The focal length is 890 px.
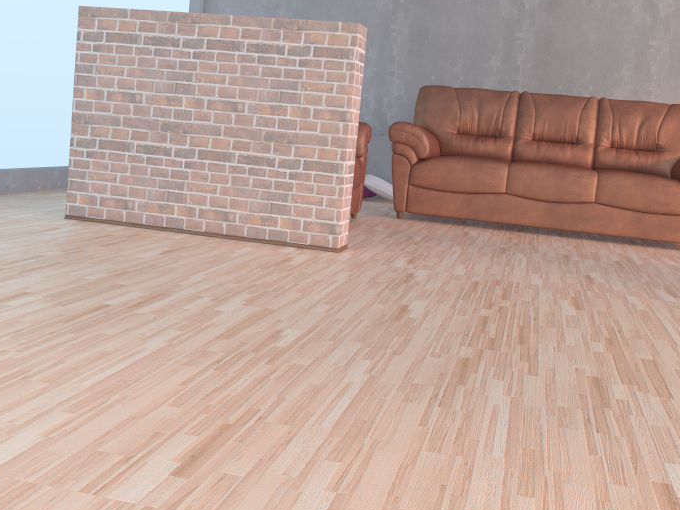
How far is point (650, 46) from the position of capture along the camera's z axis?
7.14 m

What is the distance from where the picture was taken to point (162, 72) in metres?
4.22

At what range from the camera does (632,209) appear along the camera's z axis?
5652 mm

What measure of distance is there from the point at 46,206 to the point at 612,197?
11.3 ft

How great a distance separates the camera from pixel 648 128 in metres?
6.24

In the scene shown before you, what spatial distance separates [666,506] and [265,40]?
121 inches

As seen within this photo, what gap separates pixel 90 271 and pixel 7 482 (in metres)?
1.80

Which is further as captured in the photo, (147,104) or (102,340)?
(147,104)

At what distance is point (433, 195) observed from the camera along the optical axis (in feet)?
19.4

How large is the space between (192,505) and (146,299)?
4.78 ft

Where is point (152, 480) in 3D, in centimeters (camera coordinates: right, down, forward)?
(-30, 36, 141)

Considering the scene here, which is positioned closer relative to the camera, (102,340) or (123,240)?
(102,340)

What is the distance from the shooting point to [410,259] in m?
4.14

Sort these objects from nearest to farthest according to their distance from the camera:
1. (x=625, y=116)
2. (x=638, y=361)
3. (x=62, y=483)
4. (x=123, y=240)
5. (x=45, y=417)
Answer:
(x=62, y=483)
(x=45, y=417)
(x=638, y=361)
(x=123, y=240)
(x=625, y=116)

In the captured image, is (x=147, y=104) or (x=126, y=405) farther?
(x=147, y=104)

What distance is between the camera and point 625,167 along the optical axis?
6.19 metres

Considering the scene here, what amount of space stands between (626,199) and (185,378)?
4300mm

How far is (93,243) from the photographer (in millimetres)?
3714

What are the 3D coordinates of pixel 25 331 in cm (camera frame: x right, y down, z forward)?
(-79, 19, 222)

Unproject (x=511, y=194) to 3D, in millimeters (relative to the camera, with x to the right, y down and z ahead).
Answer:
(1118, -397, 5814)

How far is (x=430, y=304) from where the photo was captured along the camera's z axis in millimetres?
3093

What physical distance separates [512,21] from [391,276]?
443 cm

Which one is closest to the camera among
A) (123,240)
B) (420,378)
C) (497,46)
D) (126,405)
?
(126,405)
